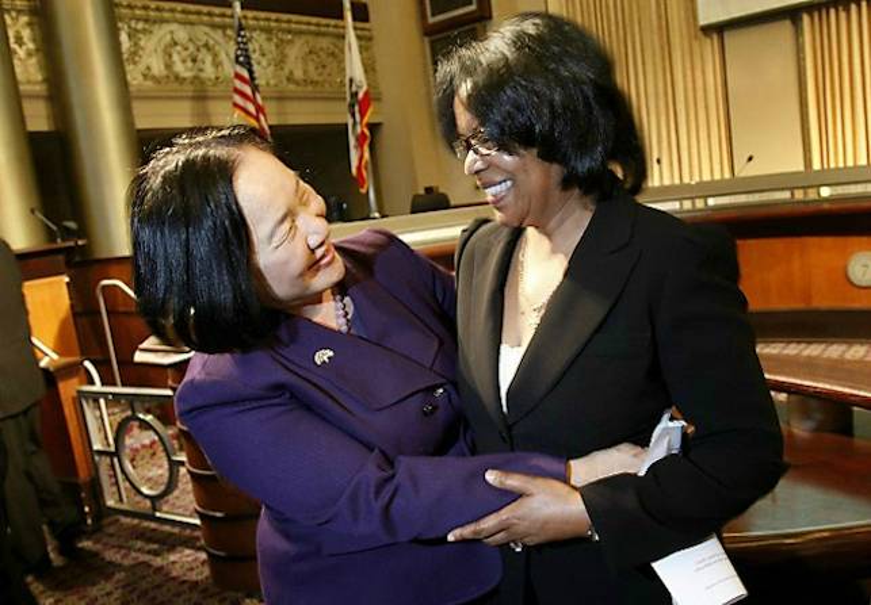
Estimate the distance that separates pixel 638,340 and the white blouse near 507,370. Use a full sentence.
=> In the real scene, pixel 638,340 and the white blouse near 507,370 are separated by 0.18 m, point to point.
Estimate the distance that separates the blazer lapel near 577,305 and pixel 847,494. Use a full sentence.
=> In the real scene, the blazer lapel near 577,305 and pixel 847,494 are separated by 0.72 m, point to point.
Estimate the distance that separates pixel 598,142 and pixel 565,424. Use a full sentence.
=> In the real scene, pixel 598,142 and pixel 565,424 are separated by 0.34 m, point to point.
depth of the white blouse near 507,370
Use a full sentence.
=> The white blouse near 507,370 sits 1.46 m from the camera.
From this vantage point, how far off is pixel 847,494? Use a full sentence.
=> Relative to the camera, pixel 847,494 sits at a depth of 1.85 m.
I'd like the distance from the camera to the blazer lapel near 577,305. Use a full sentence.
=> The distance between the lens and the blazer lapel near 577,305 is 1.39 m.
